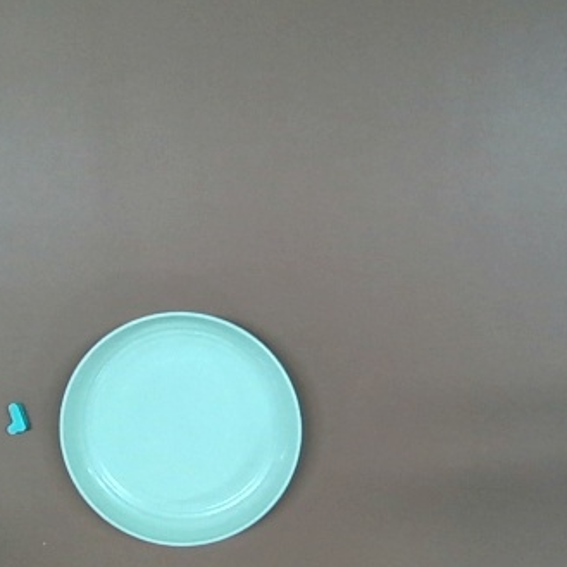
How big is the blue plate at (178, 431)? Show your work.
True size ~ 19.8 cm
Edge pixels: (61, 429), (300, 429)
Size in pixels = 300 - 61 = 239 px
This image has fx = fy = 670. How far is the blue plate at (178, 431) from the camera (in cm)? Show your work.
Distance = focal length * true size / size in pixels = 670 * 19.8 / 239 = 55.5 cm
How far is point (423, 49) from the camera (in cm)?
52.3
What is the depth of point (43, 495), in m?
0.586
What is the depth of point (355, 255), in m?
0.550
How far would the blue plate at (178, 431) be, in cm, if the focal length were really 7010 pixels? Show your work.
Distance = focal length * true size / size in pixels = 7010 * 19.8 / 239 = 580.7 cm
